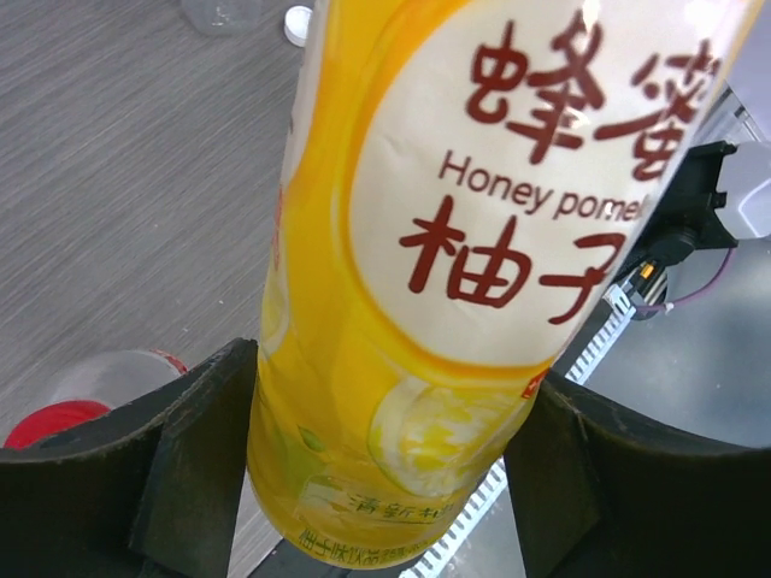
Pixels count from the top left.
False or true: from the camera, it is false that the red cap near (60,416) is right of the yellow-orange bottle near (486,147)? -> true
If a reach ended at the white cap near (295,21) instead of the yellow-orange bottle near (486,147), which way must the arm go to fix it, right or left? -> right
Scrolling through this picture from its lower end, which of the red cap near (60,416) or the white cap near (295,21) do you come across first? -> the red cap
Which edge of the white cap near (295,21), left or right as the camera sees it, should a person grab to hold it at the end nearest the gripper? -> right
